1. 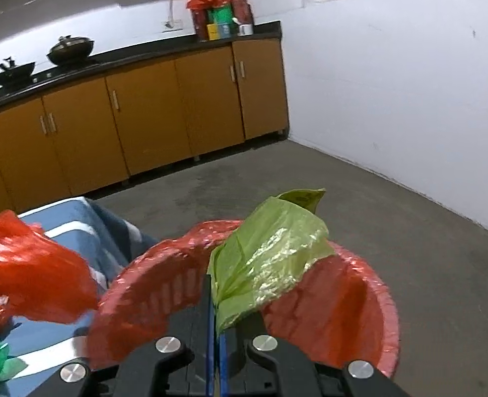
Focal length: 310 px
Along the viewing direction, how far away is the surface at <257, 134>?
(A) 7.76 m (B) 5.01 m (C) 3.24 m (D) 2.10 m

D

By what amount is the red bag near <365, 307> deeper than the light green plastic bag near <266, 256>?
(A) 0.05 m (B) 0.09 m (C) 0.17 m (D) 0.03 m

C

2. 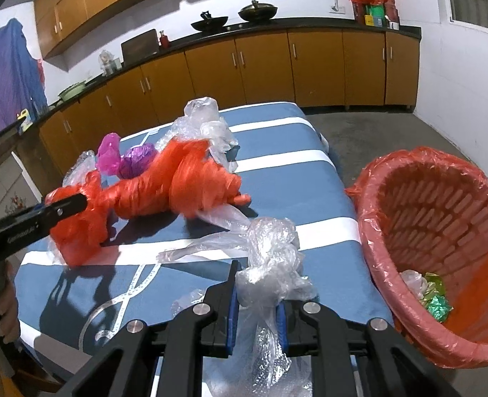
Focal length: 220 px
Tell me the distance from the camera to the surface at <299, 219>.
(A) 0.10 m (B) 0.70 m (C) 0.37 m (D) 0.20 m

D

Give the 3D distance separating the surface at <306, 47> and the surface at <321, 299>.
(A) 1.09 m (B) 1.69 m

B

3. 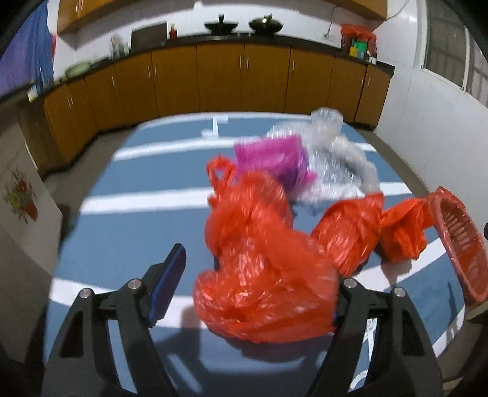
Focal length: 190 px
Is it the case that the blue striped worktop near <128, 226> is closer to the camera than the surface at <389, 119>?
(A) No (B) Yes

B

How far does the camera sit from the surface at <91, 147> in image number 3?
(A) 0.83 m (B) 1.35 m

B

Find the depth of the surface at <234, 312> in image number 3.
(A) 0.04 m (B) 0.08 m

B

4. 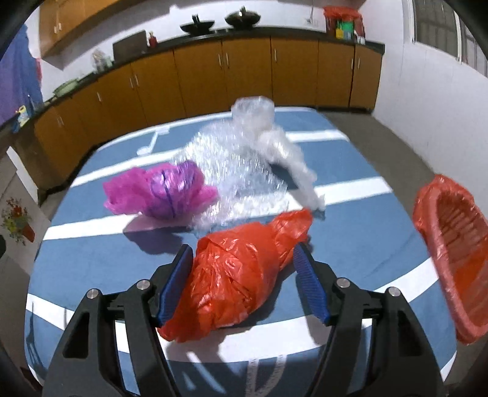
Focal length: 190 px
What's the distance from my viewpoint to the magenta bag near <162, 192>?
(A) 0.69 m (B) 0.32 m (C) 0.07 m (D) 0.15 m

D

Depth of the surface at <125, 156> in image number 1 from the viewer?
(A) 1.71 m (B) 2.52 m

A

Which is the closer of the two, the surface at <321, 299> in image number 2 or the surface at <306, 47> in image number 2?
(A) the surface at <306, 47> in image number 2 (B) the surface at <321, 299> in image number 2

B

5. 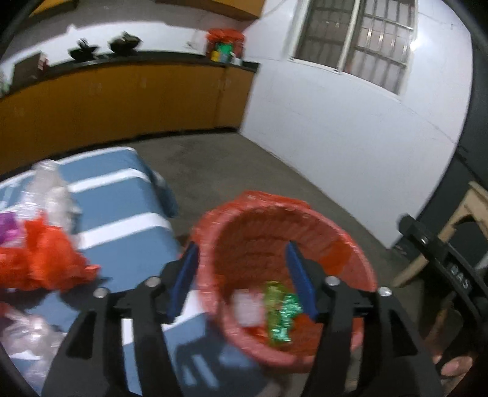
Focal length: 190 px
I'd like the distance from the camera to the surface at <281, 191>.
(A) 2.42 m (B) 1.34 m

B

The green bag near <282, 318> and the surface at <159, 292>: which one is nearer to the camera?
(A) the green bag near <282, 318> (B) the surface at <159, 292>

B

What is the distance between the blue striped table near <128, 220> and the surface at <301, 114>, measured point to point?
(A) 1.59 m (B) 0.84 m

A

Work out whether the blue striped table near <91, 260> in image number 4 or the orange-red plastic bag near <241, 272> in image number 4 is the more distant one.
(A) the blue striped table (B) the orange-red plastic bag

A

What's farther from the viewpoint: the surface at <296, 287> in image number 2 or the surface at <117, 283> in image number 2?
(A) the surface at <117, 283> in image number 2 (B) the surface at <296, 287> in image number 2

A

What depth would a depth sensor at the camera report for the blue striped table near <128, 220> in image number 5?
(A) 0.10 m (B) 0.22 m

B

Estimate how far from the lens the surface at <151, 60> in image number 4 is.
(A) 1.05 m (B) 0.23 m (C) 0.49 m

A

